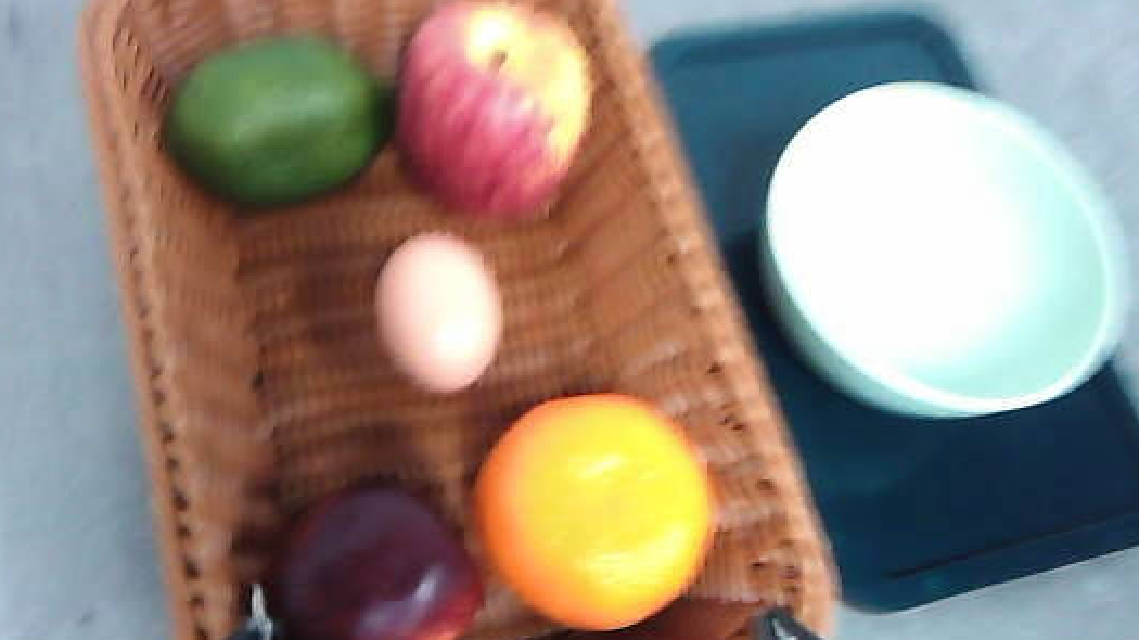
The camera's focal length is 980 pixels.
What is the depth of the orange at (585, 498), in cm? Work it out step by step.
True size ~ 7.4 cm
Edge pixels: (513, 426), (678, 591)
Size in pixels = sqrt((678 - 513)**2 + (591 - 426)**2) = 233 px
Distance from the camera = focal length * true size / size in pixels = 980 * 7.4 / 233 = 31.1 cm
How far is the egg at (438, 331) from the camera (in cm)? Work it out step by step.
True size ~ 5.7 cm
Edge pixels: (438, 233), (438, 391)
Size in pixels = 391 - 233 = 158 px
Distance from the camera = focal length * true size / size in pixels = 980 * 5.7 / 158 = 35.4 cm
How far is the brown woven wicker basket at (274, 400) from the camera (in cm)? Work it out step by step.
True size ~ 20.0 cm
Edge pixels: (141, 421), (715, 253)
Size in pixels = sqrt((715 - 141)**2 + (421 - 253)**2) = 598 px
Distance from the camera = focal length * true size / size in pixels = 980 * 20.0 / 598 = 32.8 cm
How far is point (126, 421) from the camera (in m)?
0.359
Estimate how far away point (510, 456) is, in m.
0.314
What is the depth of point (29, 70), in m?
0.401
